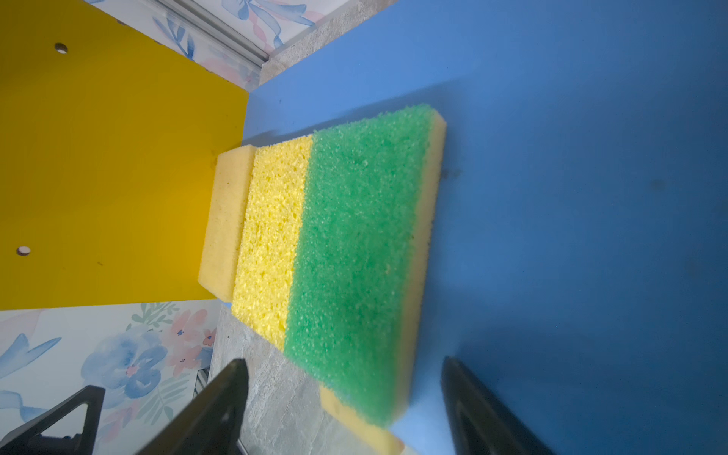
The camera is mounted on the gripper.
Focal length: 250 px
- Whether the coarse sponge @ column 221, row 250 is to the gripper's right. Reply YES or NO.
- NO
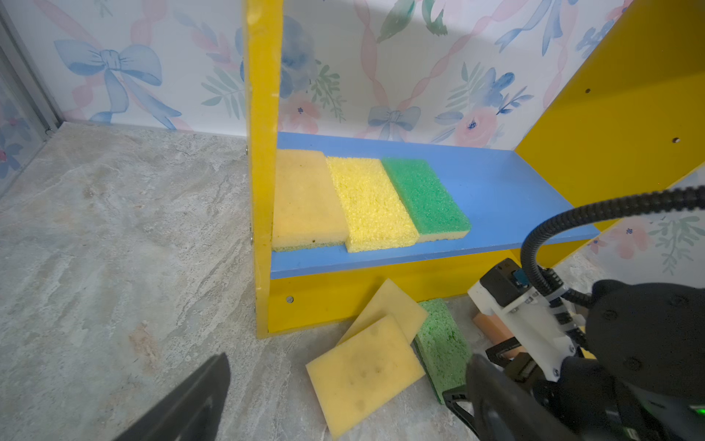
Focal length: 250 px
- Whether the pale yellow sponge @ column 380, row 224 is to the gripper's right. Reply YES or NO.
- YES
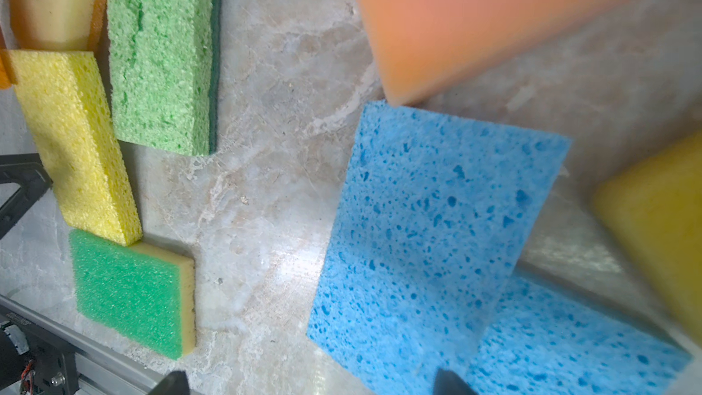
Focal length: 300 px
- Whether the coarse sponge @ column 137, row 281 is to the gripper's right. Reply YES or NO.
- NO
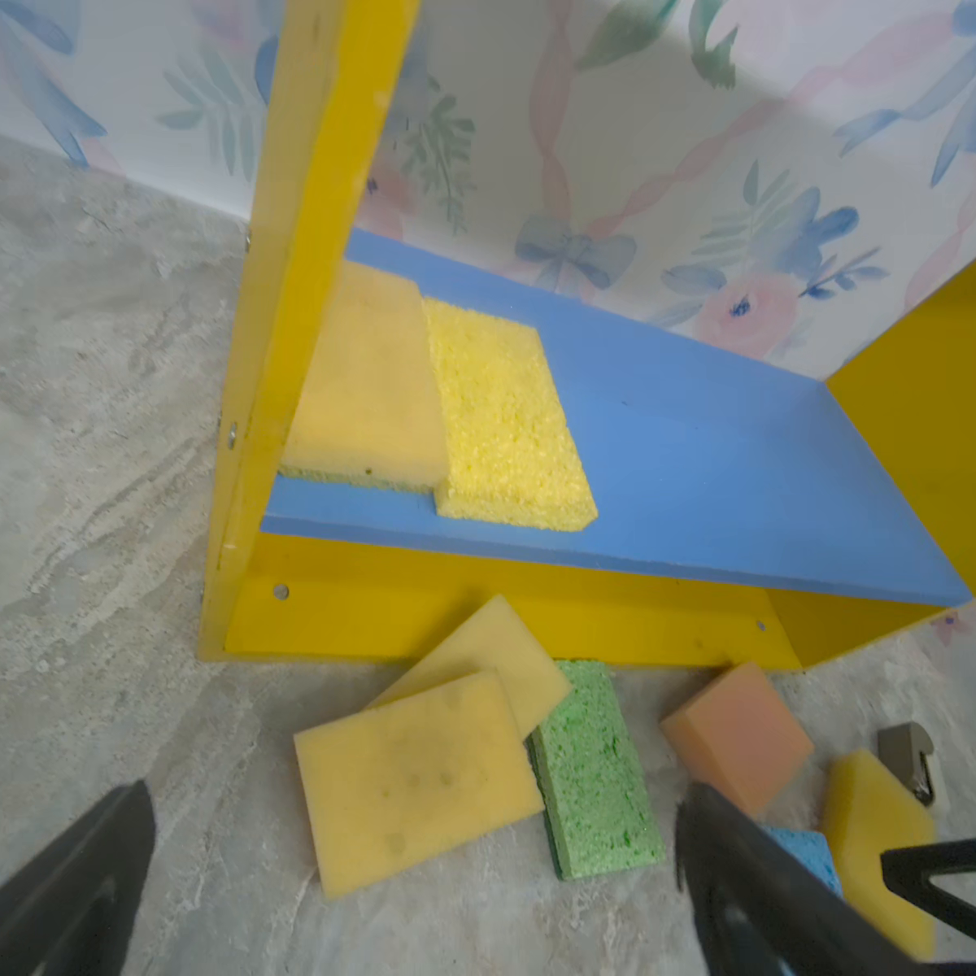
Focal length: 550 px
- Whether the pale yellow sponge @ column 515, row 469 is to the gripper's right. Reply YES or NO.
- YES
